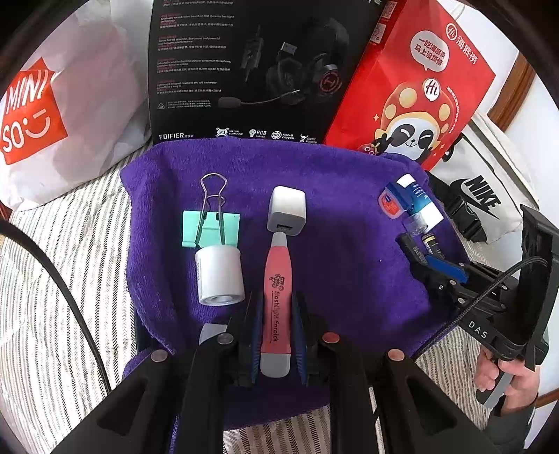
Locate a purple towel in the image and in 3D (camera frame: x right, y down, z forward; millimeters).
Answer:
(332,244), at (49, 2, 182)

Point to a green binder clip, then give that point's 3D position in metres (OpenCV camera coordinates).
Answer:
(211, 227), at (-0.045, -0.010, 0.146)

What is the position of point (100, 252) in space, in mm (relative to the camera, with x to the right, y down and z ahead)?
(-144, 8, 133)

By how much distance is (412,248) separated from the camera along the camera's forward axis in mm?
194

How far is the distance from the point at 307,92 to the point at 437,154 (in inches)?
10.40

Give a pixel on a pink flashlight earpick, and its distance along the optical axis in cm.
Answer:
(276, 300), 11.7 cm

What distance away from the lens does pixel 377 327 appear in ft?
0.50

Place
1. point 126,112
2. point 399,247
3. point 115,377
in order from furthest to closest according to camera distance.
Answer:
point 399,247 > point 126,112 > point 115,377

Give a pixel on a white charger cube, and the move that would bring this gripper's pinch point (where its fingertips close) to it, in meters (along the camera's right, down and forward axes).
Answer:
(287,211), offset (0.009, -0.057, 0.025)

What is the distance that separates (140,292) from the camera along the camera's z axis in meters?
0.10

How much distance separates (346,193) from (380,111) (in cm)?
11.3

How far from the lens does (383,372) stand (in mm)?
61

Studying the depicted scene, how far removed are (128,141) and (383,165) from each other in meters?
0.30

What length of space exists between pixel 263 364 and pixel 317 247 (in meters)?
0.10

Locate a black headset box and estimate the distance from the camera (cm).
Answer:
(252, 66), 15.0 cm

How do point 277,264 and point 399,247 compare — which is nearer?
point 277,264

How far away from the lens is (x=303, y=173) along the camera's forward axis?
0.689ft

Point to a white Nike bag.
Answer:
(486, 199)

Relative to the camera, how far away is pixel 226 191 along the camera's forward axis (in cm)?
18.2

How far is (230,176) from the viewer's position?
0.18 metres

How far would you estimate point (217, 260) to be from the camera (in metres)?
0.12

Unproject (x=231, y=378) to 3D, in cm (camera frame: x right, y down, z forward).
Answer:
(-1.6, 5.0, 6.6)

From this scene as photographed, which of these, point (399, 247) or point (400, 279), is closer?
point (400, 279)
